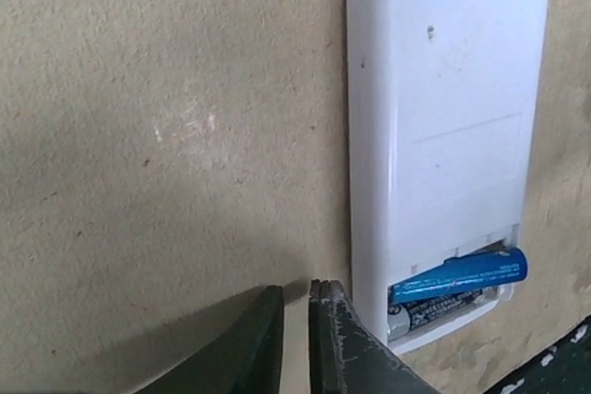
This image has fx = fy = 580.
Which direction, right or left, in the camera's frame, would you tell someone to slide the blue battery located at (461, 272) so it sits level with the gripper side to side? left
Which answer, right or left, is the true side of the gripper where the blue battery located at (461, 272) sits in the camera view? right
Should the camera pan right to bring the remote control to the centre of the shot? yes
